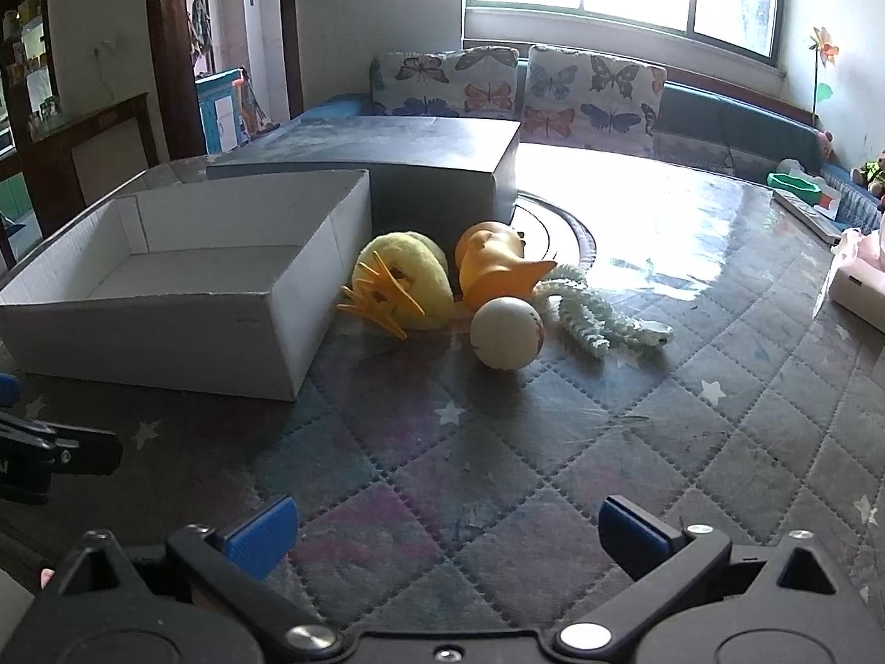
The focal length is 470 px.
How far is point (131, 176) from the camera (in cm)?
206.9
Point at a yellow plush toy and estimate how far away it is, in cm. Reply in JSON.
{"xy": [402, 280], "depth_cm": 25.7}
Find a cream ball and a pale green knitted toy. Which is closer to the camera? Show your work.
Cream ball: pixel (507, 334), depth: about 23.4 cm
Pale green knitted toy: pixel (593, 321), depth: about 27.8 cm
Depths: 23.4 < 27.8
Closer to the camera: cream ball
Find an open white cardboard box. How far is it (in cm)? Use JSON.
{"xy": [161, 312], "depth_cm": 20.4}
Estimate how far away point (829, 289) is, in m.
0.335
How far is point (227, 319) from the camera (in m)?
0.204
